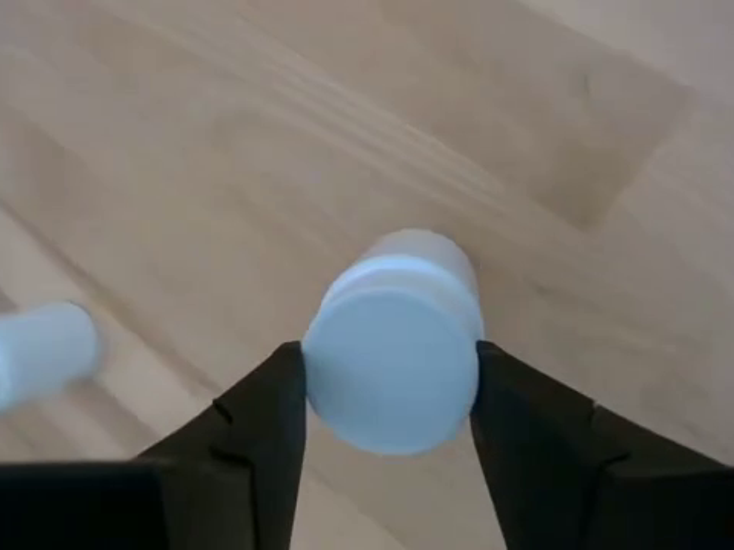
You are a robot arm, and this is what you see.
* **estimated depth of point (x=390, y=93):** 17.5 centimetres.
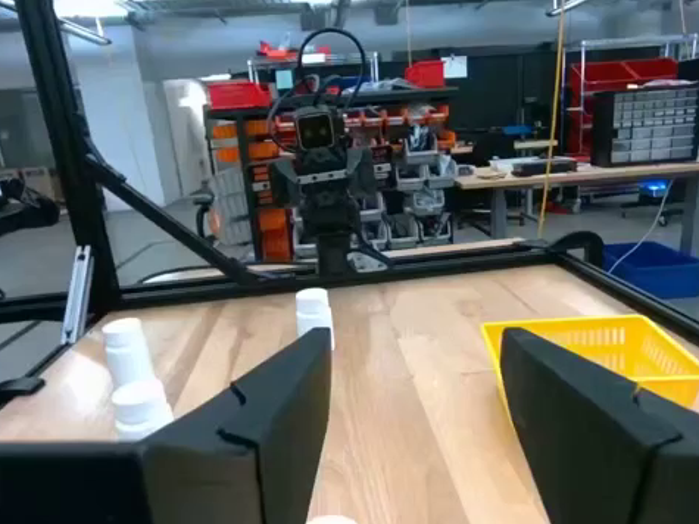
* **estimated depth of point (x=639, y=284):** 273.8 centimetres.
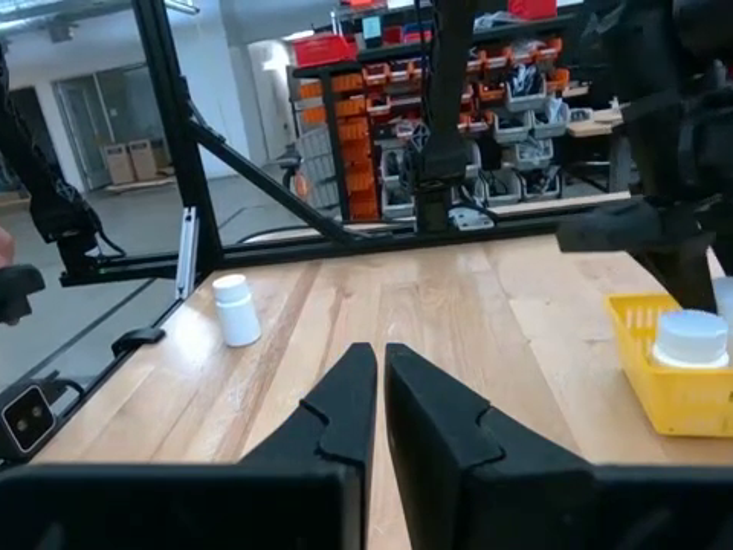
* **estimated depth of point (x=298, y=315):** 59.0 centimetres.
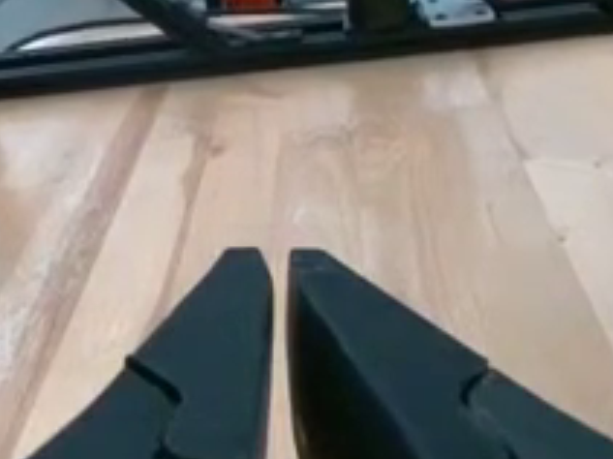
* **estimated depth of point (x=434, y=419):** 6.9 centimetres.
